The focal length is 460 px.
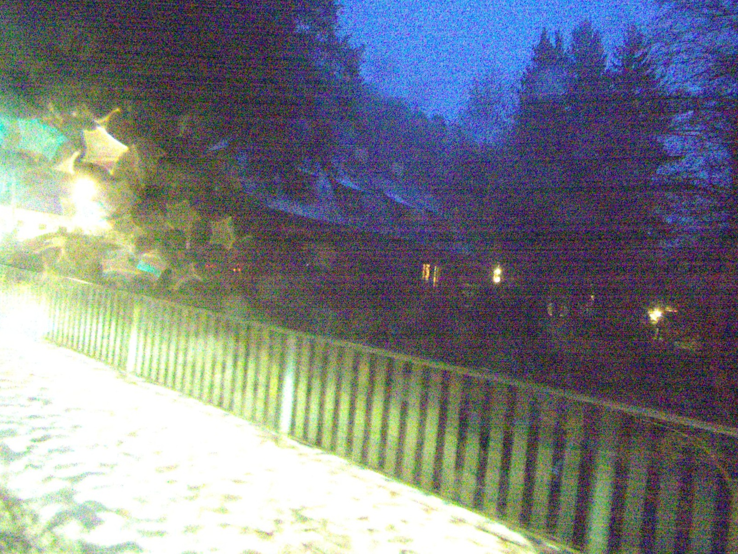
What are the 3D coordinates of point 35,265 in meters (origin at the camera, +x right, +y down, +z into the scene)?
(-9.46, -0.31, 13.69)

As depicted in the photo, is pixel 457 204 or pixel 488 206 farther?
pixel 488 206

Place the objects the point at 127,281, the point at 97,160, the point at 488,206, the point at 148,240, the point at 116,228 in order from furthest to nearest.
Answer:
the point at 488,206, the point at 97,160, the point at 148,240, the point at 116,228, the point at 127,281

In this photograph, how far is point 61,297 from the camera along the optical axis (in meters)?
6.32

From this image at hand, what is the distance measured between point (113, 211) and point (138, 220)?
0.70 meters

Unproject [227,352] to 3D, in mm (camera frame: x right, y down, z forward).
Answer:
(-3907, 2022, 12923)

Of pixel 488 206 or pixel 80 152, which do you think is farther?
pixel 488 206

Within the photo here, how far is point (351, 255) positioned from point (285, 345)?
9.99 feet

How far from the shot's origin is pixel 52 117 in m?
13.5

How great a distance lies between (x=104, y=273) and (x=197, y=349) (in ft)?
9.11

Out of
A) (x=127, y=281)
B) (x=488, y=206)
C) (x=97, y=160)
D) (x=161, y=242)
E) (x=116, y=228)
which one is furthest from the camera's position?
(x=488, y=206)

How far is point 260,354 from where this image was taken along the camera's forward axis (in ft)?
40.3

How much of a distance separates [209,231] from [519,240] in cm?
1647

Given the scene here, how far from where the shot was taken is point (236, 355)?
1276 centimetres

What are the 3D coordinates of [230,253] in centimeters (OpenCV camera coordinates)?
(-592, -98, 2021)

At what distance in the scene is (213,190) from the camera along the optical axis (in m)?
9.30

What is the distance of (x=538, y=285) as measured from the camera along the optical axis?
79.4 feet

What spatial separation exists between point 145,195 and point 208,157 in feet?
7.70

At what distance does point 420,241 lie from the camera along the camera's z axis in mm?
15814

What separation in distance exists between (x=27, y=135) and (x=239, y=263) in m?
8.56

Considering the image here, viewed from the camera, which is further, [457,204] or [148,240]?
[457,204]

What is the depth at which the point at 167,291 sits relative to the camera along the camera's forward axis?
10909 millimetres

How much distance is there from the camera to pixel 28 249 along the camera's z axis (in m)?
13.7
